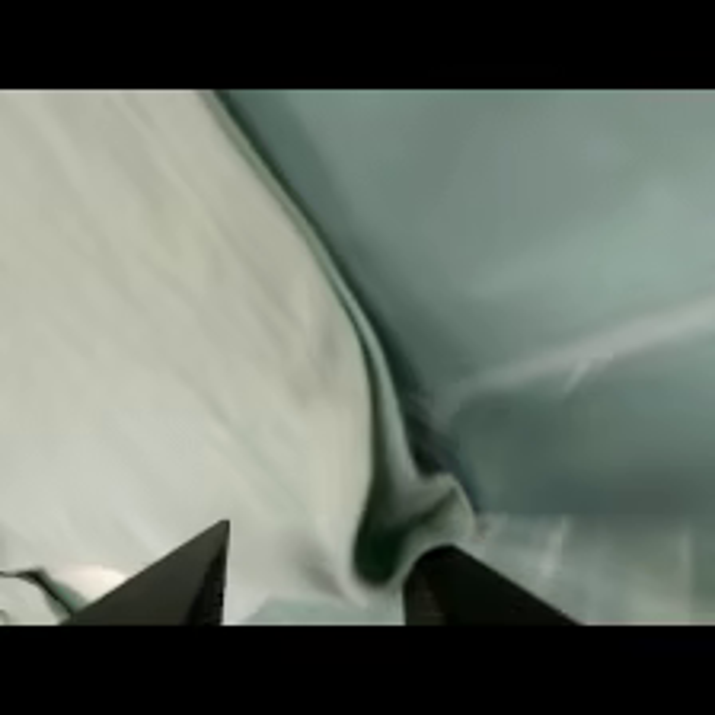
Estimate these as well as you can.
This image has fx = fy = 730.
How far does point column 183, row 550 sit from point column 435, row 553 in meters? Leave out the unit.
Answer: 0.059
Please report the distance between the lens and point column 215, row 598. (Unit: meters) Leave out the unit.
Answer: 0.174
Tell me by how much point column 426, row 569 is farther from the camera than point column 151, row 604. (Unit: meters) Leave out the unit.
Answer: 0.032
